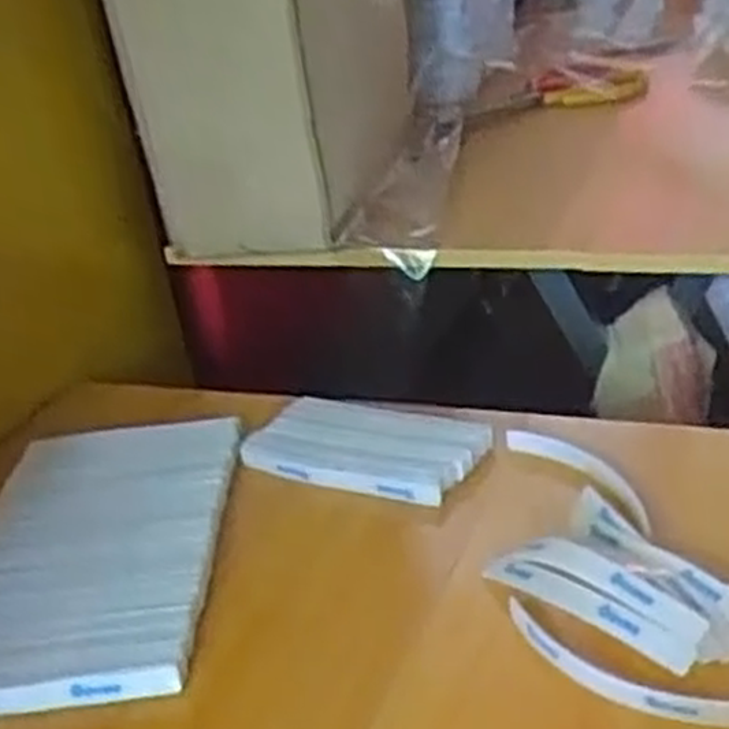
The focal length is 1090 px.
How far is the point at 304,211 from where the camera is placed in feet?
2.373

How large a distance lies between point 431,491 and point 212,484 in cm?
11.6

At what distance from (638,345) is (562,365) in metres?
0.063

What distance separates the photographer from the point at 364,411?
1.975ft

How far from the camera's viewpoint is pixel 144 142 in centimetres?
74.2

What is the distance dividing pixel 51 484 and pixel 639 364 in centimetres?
48.1

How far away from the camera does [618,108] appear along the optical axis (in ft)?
3.184

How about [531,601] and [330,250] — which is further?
[330,250]

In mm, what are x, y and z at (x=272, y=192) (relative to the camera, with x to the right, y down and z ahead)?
(-59, -112, 719)

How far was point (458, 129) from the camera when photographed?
2.969ft

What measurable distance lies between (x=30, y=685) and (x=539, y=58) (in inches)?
31.18

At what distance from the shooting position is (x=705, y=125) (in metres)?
0.918

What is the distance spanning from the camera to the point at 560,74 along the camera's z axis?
39.94 inches

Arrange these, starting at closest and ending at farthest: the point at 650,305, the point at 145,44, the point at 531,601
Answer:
the point at 531,601 < the point at 145,44 < the point at 650,305

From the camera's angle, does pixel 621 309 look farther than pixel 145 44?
Yes

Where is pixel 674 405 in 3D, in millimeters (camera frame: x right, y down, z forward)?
(245, 32, 844)

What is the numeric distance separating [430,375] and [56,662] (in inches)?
18.96

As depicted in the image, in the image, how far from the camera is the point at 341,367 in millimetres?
898

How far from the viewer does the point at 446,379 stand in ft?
2.950

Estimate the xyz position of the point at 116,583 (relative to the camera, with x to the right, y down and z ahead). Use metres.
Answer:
(-0.112, 0.100, 0.501)

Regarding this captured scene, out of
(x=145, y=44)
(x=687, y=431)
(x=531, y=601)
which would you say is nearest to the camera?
(x=531, y=601)

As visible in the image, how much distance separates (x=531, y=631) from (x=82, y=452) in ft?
0.956

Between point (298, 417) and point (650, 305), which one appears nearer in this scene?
point (298, 417)
